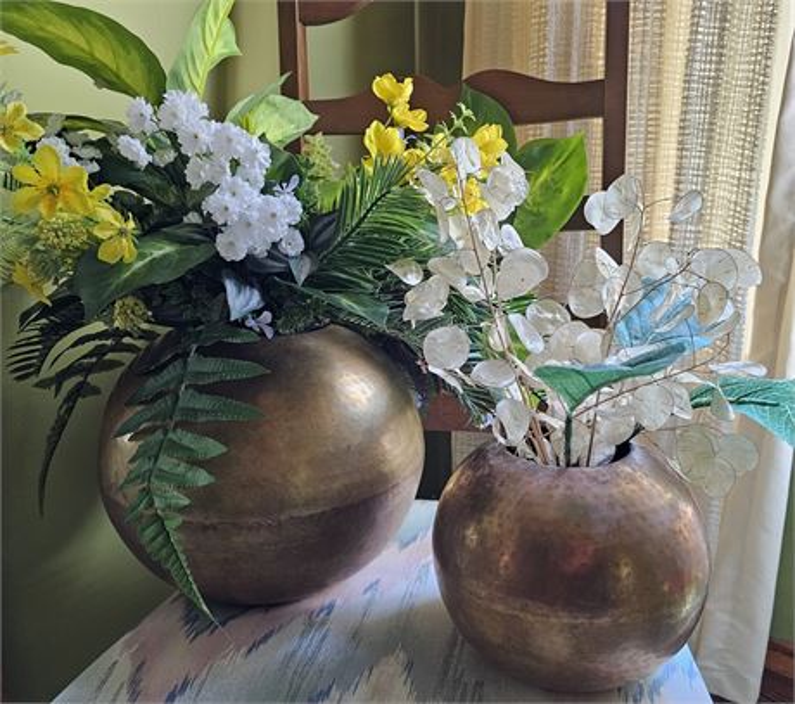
length of the chair slat near (x=446, y=99) (cm) = 35.4
width of the large brass pot near (x=291, y=471) (cm) = 26.6
the white flower cluster near (x=572, y=348) span across (cm) = 24.9
